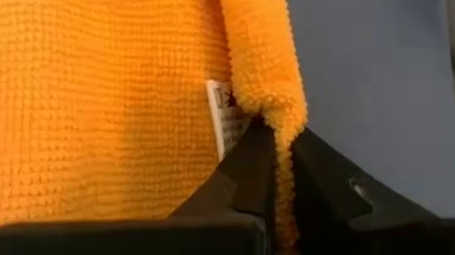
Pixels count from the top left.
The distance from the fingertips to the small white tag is 0.02 m.
